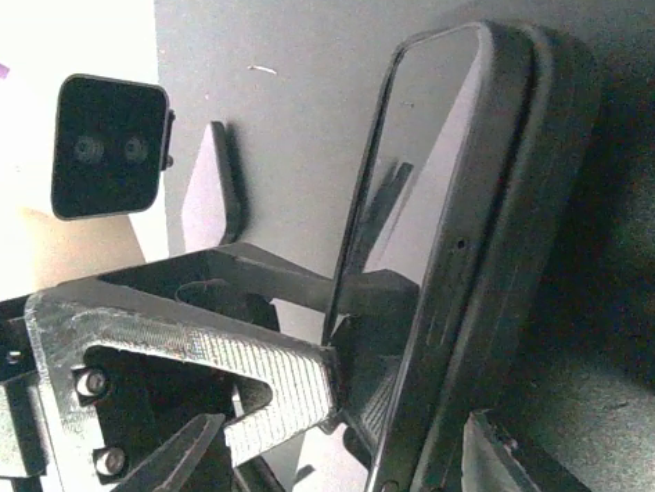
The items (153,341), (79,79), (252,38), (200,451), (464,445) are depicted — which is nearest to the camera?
(200,451)

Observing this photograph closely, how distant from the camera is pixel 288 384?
0.405 feet

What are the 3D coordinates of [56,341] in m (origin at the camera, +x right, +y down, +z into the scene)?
(-0.067, 0.024, 0.133)

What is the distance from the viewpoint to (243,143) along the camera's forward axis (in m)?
0.30

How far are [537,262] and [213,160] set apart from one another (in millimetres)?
256

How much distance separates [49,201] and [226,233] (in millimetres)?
154

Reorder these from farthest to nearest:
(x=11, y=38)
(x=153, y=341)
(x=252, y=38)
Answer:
(x=11, y=38)
(x=252, y=38)
(x=153, y=341)

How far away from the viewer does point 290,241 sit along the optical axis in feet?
0.82

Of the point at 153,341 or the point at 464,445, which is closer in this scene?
the point at 464,445

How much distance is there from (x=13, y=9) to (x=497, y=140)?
1.996 feet

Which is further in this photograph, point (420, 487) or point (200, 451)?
point (420, 487)

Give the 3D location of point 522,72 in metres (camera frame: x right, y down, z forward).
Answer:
(0.030, -0.027, 0.084)

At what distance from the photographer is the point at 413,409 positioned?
96mm

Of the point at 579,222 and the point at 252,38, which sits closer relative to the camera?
the point at 579,222

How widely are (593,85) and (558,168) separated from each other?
0.01 metres

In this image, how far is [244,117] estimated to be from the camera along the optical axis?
0.30 meters

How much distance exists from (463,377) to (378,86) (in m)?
0.10

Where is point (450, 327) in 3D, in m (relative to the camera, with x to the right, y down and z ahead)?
(0.021, 0.014, 0.093)

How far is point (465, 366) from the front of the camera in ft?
0.30

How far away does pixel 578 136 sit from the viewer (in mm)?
84

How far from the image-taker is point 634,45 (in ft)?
0.30

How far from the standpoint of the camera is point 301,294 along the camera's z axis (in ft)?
0.57

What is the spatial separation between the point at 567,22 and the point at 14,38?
0.59m
